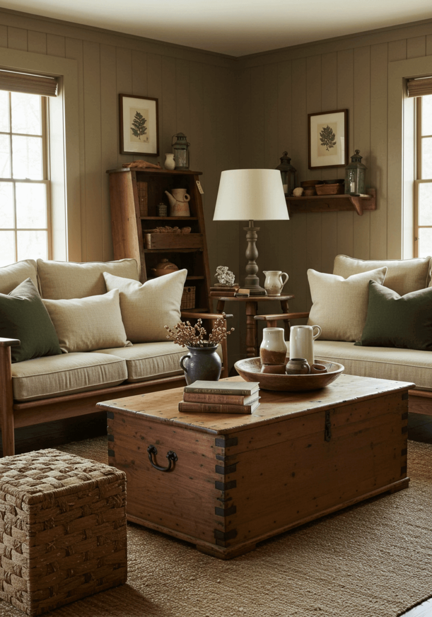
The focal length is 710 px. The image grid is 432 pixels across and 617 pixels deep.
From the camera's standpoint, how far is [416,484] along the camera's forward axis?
10.5 feet

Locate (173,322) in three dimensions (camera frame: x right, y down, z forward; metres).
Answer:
(-0.27, 0.09, 4.46)

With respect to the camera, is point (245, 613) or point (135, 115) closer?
point (245, 613)

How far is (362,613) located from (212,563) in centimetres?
56

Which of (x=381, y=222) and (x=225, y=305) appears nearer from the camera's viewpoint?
(x=381, y=222)

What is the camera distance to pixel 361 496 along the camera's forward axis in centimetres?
294

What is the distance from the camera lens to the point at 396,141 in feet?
16.9

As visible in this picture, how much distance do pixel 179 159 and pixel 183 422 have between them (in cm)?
327

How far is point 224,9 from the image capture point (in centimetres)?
472

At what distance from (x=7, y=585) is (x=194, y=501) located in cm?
68

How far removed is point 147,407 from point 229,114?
13.0 feet

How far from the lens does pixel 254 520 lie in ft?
8.22

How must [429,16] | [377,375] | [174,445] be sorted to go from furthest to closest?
1. [429,16]
2. [377,375]
3. [174,445]

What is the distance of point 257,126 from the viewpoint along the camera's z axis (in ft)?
19.7

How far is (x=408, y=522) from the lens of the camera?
2754 millimetres

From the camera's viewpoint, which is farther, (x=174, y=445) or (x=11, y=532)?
(x=174, y=445)

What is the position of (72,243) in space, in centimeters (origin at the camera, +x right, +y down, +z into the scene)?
(-102, -46, 505)

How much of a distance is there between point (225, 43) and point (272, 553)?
4286mm

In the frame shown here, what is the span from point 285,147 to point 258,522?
3920mm

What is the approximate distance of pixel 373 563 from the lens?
2.40 m

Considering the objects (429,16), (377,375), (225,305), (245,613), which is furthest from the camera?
(225,305)

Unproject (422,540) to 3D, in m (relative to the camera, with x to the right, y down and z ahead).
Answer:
(0.75, 0.85, 2.59)

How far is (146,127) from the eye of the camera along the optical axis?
17.8ft
